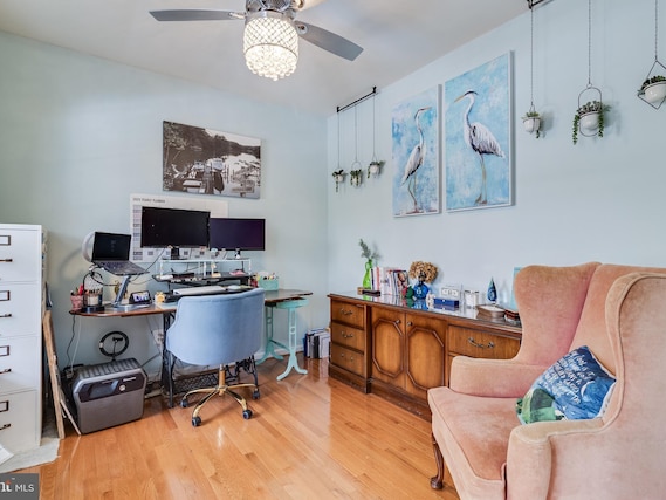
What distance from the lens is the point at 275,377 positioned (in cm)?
321

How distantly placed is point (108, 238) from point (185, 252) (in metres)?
0.70

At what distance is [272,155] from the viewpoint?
381cm

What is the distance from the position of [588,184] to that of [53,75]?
3.91 meters

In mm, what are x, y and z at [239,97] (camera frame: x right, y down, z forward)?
(-984, -1597, 3578)

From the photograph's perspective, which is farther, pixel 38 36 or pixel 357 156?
pixel 357 156

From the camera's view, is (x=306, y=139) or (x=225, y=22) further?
(x=306, y=139)

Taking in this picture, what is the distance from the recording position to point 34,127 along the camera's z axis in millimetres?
2608

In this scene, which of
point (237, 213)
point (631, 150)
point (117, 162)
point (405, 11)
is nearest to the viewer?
point (631, 150)

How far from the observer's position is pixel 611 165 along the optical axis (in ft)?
6.38

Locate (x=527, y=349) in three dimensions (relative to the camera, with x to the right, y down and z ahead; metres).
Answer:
(0.96, 0.49, 1.70)

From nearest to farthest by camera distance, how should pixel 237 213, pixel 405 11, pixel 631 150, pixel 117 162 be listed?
1. pixel 631 150
2. pixel 405 11
3. pixel 117 162
4. pixel 237 213

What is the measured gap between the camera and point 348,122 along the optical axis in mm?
3928

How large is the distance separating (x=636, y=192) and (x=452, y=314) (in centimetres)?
120

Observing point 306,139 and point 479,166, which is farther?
point 306,139

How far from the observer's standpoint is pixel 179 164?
10.6 feet

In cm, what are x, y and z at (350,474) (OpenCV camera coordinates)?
(9, 120, 182)

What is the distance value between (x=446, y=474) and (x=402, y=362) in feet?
2.88

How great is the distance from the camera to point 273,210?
3825mm

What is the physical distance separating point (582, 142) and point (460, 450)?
6.28 ft

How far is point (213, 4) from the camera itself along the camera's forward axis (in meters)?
2.19

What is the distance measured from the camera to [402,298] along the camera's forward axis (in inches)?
116

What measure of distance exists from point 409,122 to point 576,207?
5.25 ft
